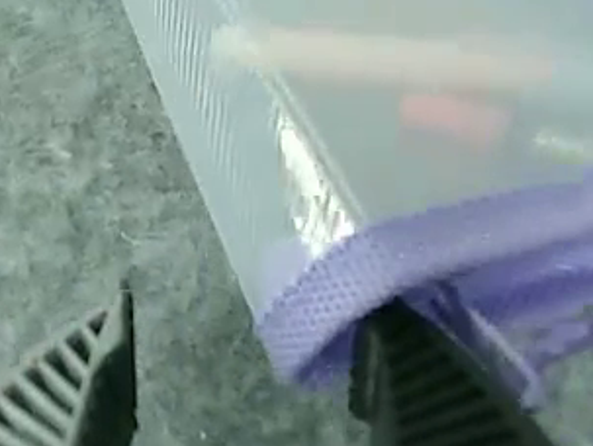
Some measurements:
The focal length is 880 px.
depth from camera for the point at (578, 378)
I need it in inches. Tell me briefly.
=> Close to 7.7 inches.
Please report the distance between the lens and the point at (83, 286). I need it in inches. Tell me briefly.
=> About 8.1 inches.
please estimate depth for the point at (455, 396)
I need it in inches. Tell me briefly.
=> Estimated at 4.3 inches.
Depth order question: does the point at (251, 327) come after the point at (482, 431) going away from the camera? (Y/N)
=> Y.
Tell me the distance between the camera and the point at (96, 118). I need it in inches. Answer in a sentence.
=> I'd say 8.9 inches.
